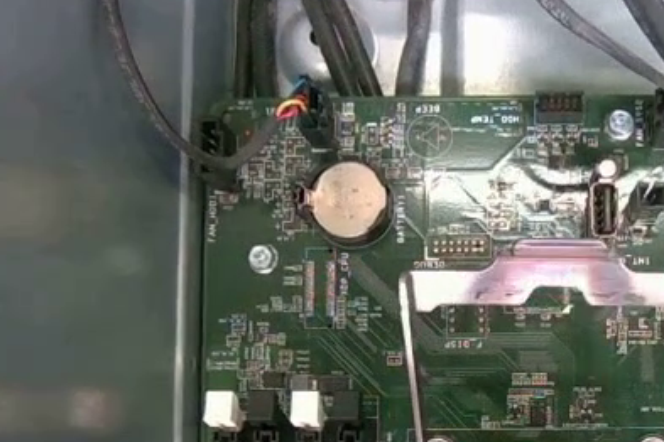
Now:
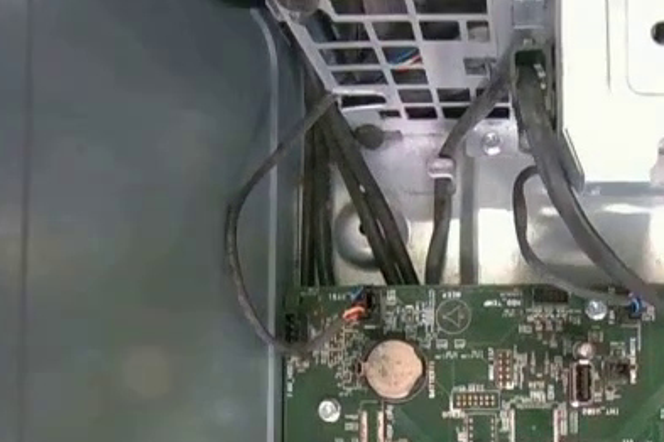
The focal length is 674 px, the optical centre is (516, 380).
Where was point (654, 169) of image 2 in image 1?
out of view
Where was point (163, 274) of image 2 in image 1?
out of view
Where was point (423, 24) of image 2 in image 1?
out of view
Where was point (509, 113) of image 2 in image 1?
out of view
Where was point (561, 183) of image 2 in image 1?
out of view
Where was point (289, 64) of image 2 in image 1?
out of view
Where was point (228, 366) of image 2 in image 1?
[106, 157]
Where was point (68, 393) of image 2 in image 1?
out of view
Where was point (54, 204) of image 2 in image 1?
out of view
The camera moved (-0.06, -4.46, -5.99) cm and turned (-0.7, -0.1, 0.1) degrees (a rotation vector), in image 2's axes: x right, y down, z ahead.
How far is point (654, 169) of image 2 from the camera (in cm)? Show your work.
In image 1: out of view, so can't triangulate
Estimated depth ≈ 15.8 cm
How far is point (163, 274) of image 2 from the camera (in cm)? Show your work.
In image 1: out of view, so can't triangulate
Estimated depth ≈ 16.2 cm
